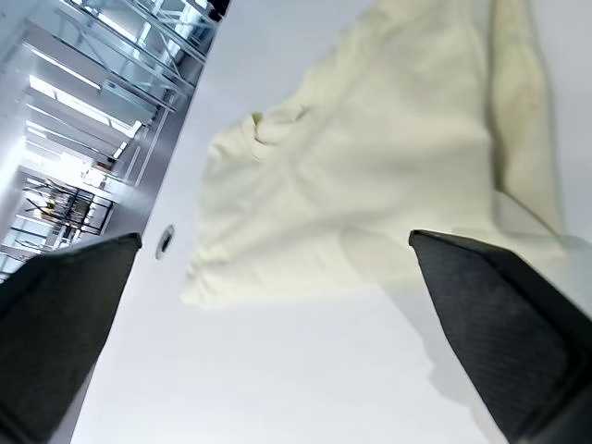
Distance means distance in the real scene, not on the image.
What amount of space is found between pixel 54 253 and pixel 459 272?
0.10 m

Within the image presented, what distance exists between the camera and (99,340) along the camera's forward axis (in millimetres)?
76

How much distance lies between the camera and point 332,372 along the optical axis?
16.1cm

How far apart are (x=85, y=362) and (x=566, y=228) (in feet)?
0.54

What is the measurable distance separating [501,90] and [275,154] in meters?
0.21

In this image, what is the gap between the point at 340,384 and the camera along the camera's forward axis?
0.15 m

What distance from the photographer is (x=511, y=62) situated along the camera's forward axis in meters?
0.15

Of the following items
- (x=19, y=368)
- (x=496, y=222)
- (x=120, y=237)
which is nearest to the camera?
(x=19, y=368)

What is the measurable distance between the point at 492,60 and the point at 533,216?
9.8 centimetres

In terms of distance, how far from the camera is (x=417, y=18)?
0.21 m

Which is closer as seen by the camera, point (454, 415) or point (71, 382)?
point (71, 382)

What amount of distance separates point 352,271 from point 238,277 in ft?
0.44

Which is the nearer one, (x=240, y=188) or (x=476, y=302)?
(x=476, y=302)

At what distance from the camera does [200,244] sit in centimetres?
37.5

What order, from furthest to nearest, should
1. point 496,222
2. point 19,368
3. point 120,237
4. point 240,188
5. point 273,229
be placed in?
point 240,188 > point 273,229 > point 496,222 > point 120,237 > point 19,368

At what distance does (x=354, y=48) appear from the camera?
0.27m

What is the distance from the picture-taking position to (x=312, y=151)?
252mm

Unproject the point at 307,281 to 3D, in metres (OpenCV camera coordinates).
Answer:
(0.009, 0.033, 0.198)

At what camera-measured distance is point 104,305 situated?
78 millimetres

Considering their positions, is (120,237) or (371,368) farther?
(371,368)

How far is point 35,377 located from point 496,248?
10.3 cm

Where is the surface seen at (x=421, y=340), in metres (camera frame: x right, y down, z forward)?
(0.059, 0.049, 0.130)

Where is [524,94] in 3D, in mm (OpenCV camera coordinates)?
(112, -68, 135)
